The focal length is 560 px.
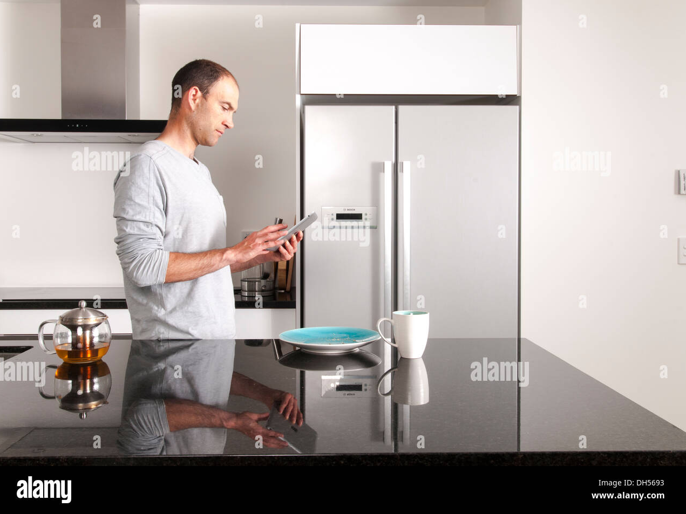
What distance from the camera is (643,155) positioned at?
2435 mm

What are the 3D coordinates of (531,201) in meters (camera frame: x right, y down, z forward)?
(0.82, -0.24, 2.42)

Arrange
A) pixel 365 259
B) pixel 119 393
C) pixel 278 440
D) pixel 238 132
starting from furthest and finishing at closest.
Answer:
pixel 238 132
pixel 365 259
pixel 119 393
pixel 278 440

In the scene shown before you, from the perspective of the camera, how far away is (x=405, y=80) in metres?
2.42

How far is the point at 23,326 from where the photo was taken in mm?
2381

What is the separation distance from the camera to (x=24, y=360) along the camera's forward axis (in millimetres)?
1180

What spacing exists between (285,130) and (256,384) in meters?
2.18

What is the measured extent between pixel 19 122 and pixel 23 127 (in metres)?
0.03

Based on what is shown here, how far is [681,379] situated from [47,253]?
3.13m

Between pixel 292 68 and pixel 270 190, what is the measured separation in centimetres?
66

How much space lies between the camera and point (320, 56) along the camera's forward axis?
7.86 feet

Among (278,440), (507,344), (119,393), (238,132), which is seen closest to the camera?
(278,440)

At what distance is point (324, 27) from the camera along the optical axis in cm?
239

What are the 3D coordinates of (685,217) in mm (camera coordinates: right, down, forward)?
(1499, -175, 2448)

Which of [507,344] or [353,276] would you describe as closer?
[507,344]

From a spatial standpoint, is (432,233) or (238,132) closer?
(432,233)

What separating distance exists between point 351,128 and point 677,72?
1.44 meters

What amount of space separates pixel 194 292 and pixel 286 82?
70.2 inches

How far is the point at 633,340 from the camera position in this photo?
2.45 metres

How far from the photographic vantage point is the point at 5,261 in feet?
9.53

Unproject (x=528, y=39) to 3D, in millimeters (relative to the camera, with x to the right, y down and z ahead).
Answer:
(795, -932, 2390)

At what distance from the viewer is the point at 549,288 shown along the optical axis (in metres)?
2.42

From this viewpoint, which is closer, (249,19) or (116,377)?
(116,377)
